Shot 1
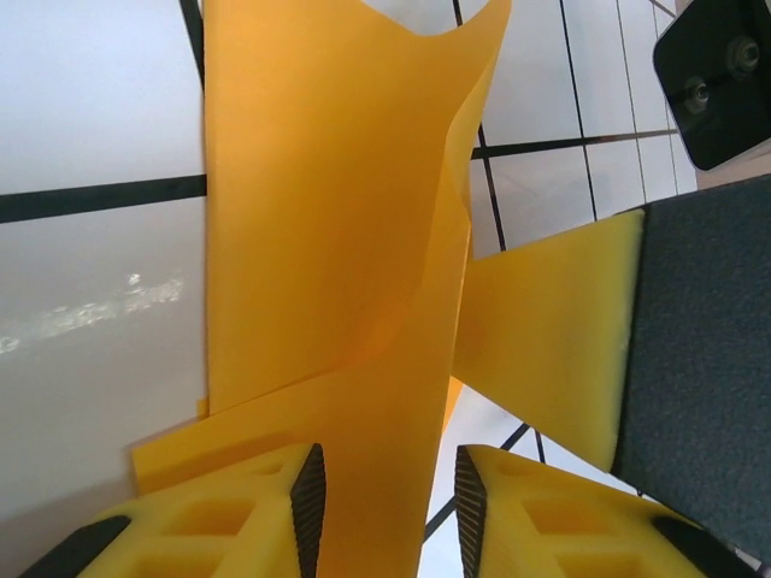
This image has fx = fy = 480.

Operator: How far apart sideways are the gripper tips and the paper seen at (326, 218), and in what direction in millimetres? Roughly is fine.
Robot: 15 millimeters left
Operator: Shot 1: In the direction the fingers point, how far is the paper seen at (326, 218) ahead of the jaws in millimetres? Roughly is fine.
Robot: Approx. 37 millimeters
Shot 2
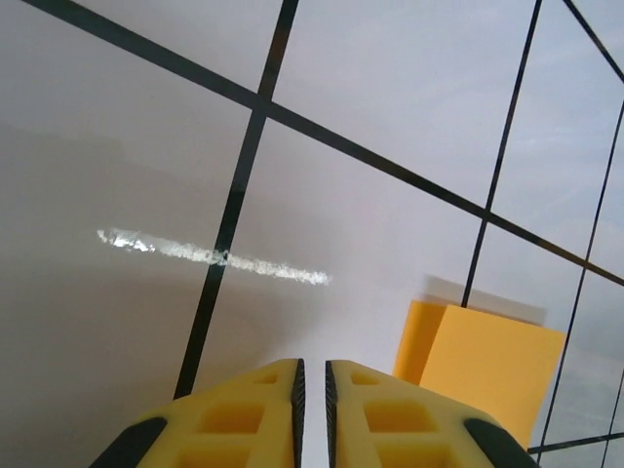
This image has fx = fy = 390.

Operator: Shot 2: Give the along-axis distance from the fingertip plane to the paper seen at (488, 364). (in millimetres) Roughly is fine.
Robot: Approx. 47 millimeters
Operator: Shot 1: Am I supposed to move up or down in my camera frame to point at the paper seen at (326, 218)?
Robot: Up
